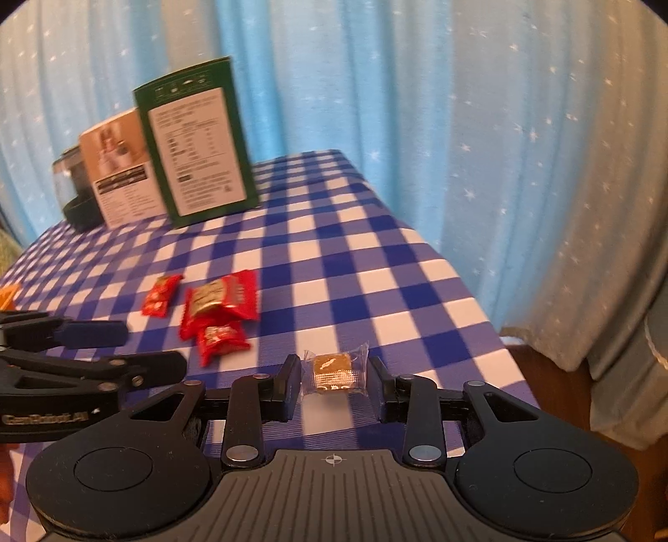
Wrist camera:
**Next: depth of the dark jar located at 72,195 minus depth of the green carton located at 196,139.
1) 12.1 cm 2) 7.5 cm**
1) 12.1 cm

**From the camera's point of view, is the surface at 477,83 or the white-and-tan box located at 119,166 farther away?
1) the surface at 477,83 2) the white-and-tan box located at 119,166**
1) the surface at 477,83

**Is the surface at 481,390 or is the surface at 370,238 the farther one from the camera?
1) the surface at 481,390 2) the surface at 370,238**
2) the surface at 370,238

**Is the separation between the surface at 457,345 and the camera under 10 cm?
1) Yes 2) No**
2) No

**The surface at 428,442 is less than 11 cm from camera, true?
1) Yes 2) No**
1) Yes

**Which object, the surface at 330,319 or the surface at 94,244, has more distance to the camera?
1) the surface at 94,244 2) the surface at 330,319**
1) the surface at 94,244

